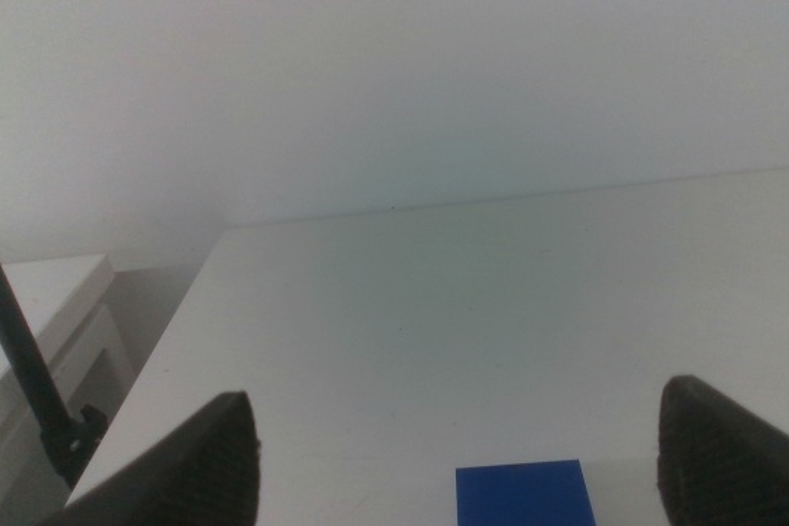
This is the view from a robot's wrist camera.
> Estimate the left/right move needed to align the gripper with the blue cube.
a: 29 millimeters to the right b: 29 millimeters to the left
a
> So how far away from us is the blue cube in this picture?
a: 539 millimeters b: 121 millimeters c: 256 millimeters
c
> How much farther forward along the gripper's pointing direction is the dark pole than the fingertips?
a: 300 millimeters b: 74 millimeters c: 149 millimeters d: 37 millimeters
a
